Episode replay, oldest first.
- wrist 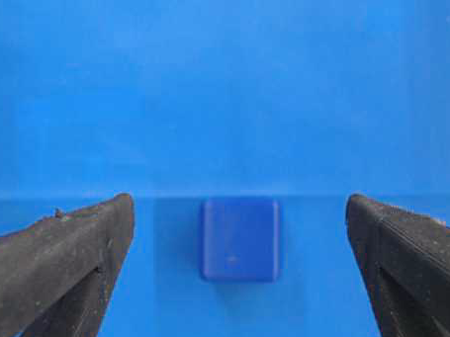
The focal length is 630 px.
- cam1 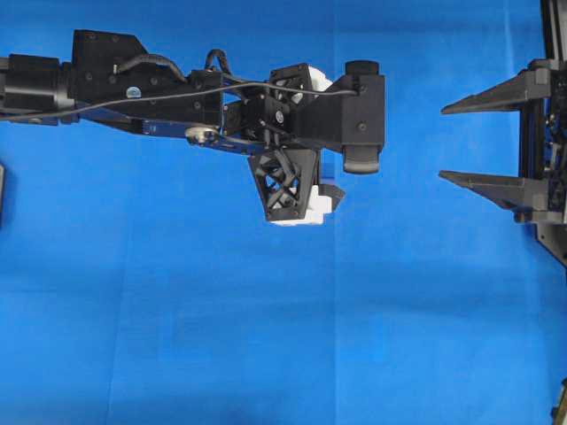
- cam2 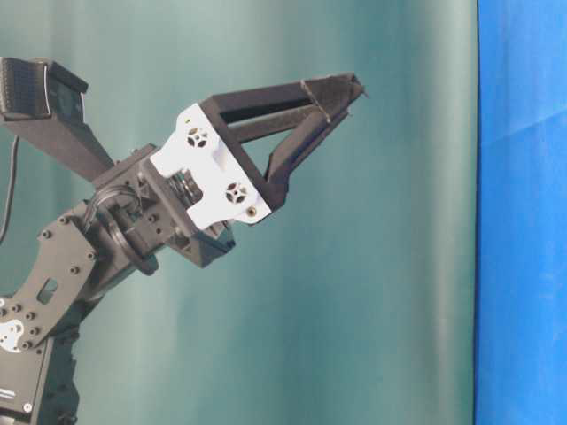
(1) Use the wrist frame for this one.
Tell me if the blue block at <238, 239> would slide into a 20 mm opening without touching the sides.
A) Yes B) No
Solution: B
